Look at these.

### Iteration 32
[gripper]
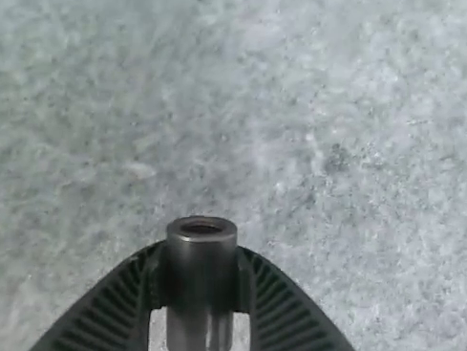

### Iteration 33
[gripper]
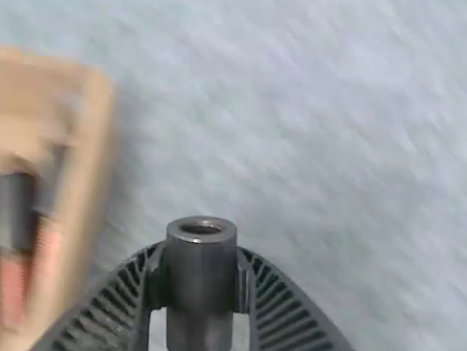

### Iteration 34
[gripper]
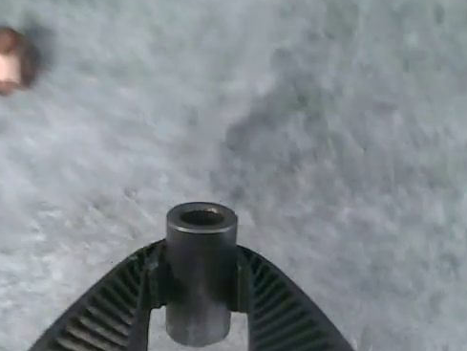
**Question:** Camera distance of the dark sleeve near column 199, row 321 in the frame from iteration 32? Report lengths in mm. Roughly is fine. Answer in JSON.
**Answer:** {"answer_mm": 117}

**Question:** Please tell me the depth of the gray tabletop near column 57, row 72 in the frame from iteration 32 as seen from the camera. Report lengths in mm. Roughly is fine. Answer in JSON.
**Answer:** {"answer_mm": 148}

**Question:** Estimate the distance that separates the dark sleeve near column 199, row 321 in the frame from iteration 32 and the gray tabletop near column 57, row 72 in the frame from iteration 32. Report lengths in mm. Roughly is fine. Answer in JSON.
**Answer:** {"answer_mm": 96}

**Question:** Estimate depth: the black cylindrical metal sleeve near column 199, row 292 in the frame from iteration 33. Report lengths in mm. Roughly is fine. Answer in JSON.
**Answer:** {"answer_mm": 114}

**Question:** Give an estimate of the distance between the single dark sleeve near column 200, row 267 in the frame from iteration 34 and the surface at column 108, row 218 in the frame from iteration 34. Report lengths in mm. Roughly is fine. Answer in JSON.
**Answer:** {"answer_mm": 57}

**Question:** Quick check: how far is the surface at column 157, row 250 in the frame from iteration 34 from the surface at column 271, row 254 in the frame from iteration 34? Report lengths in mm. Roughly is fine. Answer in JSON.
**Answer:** {"answer_mm": 53}

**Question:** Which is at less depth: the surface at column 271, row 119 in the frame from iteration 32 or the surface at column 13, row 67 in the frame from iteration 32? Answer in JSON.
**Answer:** {"answer": "surface at column 13, row 67 in the frame from iteration 32"}

